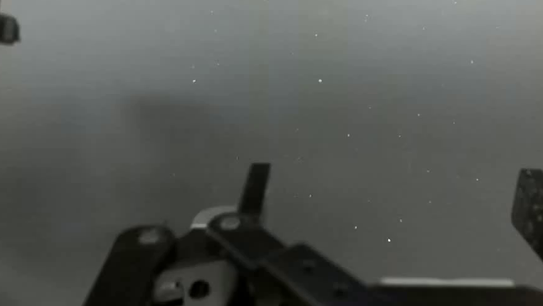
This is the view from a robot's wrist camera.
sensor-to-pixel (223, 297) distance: 12.0 centimeters
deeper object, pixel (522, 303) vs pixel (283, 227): pixel (283, 227)
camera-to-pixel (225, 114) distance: 45.1 centimeters
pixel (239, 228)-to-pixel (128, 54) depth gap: 33.0 centimeters
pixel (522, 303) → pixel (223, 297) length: 7.0 centimeters
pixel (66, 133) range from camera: 47.0 centimeters
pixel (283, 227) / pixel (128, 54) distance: 23.0 centimeters
